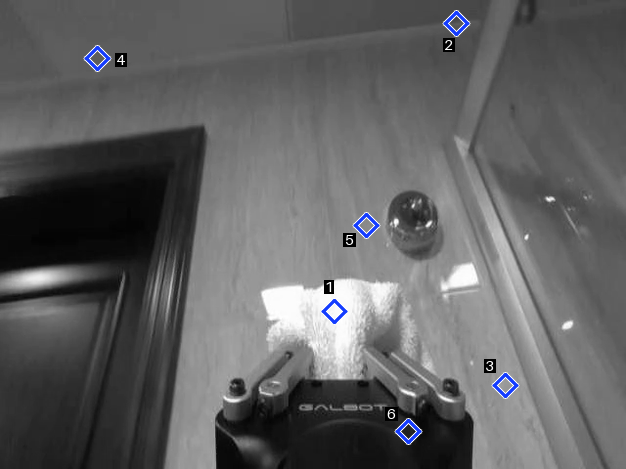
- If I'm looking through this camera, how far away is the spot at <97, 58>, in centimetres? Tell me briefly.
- Somewhere near 67.9 cm.
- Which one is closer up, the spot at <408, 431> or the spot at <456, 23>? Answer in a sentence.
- That's the spot at <408, 431>.
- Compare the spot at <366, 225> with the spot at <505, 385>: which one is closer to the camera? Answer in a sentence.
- That's the spot at <505, 385>.
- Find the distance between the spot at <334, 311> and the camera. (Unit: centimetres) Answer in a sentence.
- It's 18.5 cm away.
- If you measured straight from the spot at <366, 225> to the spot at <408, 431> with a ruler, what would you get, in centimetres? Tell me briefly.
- Around 38.1 cm.
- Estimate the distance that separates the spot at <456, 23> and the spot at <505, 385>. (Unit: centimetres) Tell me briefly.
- Roughly 61.6 cm in a straight line.
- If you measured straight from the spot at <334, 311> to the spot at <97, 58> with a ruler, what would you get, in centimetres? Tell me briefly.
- 76.8 cm
